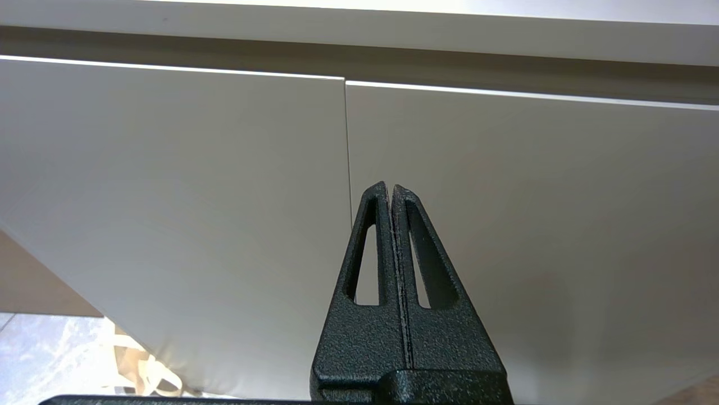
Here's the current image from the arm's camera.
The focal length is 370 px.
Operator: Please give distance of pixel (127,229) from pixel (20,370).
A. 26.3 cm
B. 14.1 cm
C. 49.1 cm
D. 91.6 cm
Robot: D
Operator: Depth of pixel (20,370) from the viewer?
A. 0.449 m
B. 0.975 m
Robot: B
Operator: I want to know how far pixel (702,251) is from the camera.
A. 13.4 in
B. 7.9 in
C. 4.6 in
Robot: A
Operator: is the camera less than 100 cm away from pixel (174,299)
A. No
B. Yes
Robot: B
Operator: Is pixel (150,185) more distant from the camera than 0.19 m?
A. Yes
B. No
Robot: A
